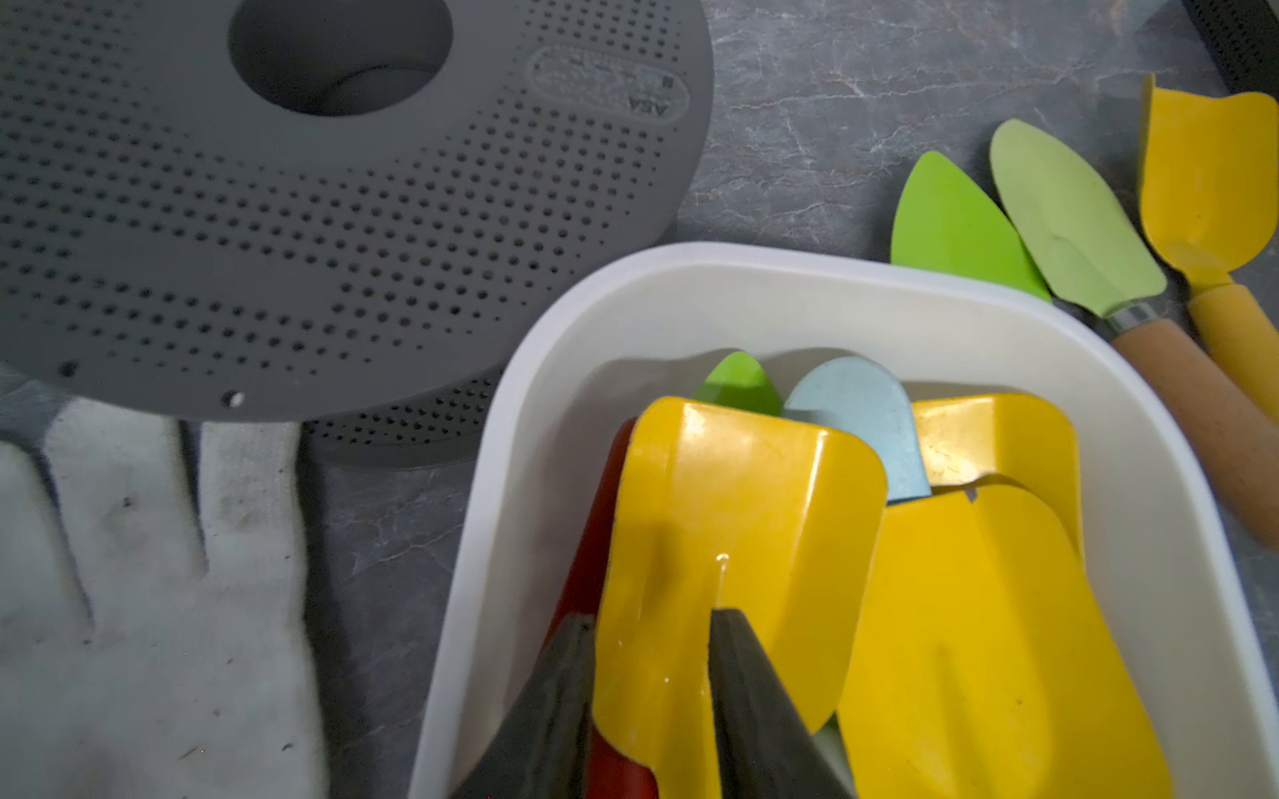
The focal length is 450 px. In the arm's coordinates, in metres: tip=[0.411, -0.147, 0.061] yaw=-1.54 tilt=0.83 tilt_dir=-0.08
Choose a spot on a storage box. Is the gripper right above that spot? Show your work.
Storage box: at (692, 277)
Spot straight below the gripper: (641, 633)
Offset right in the picture: about 0.009 m
Offset up in the picture: about 0.073 m
Picture right, in the arm's axes = (cos(yaw), sin(yaw)) = (cos(-1.54), sin(-1.54)) = (0.031, -1.000)
Picture up, in the arm's axes = (-sin(yaw), cos(yaw)) = (1.000, 0.031)
Move = offset right * picture right + offset up * picture up = 0.009 * (0.031, -1.000) + 0.073 * (1.000, 0.031) = (0.073, -0.007) m
New position = tip + move = (0.411, -0.147) + (0.073, -0.007) = (0.484, -0.154) m
Distance to move = sqrt(0.073^2 + (-0.007)^2) = 0.073 m
Lined up (within 0.02 m)? 0.073 >= 0.02, so no
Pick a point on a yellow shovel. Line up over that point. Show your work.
Yellow shovel: at (748, 519)
Spot straight below the gripper: (641, 633)
Offset right in the picture: about 0.026 m
Offset up in the picture: about 0.023 m
Picture right, in the arm's axes = (cos(yaw), sin(yaw)) = (cos(-1.54), sin(-1.54)) = (0.031, -1.000)
Picture up, in the arm's axes = (-sin(yaw), cos(yaw)) = (1.000, 0.031)
Move = offset right * picture right + offset up * picture up = 0.026 * (0.031, -1.000) + 0.023 * (1.000, 0.031) = (0.024, -0.025) m
New position = tip + move = (0.411, -0.147) + (0.024, -0.025) = (0.435, -0.172) m
Distance to move = sqrt(0.024^2 + (-0.025)^2) = 0.035 m
Lined up before the move (within 0.02 m)? 0.035 >= 0.02, so no
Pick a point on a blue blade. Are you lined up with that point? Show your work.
Blue blade: at (858, 415)
Spot straight below the gripper: (641, 633)
Offset right in the picture: about 0.061 m
Offset up in the picture: about 0.050 m
Picture right, in the arm's axes = (cos(yaw), sin(yaw)) = (cos(-1.54), sin(-1.54)) = (0.031, -1.000)
Picture up, in the arm's axes = (-sin(yaw), cos(yaw)) = (1.000, 0.031)
Move = offset right * picture right + offset up * picture up = 0.061 * (0.031, -1.000) + 0.050 * (1.000, 0.031) = (0.052, -0.059) m
New position = tip + move = (0.411, -0.147) + (0.052, -0.059) = (0.463, -0.206) m
Distance to move = sqrt(0.052^2 + (-0.059)^2) = 0.079 m
Lined up (within 0.02 m)? 0.079 >= 0.02, so no
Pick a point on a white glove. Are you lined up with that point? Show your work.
White glove: at (138, 588)
Spot straight below the gripper: (641, 633)
Offset right in the picture: about -0.138 m
Offset up in the picture: about 0.008 m
Picture right, in the arm's axes = (cos(yaw), sin(yaw)) = (cos(-1.54), sin(-1.54)) = (0.031, -1.000)
Picture up, in the arm's axes = (-sin(yaw), cos(yaw)) = (1.000, 0.031)
Move = offset right * picture right + offset up * picture up = -0.138 * (0.031, -1.000) + 0.008 * (1.000, 0.031) = (0.004, 0.138) m
New position = tip + move = (0.411, -0.147) + (0.004, 0.138) = (0.415, -0.009) m
Distance to move = sqrt(0.004^2 + 0.138^2) = 0.138 m
Lined up (within 0.02 m)? 0.138 >= 0.02, so no
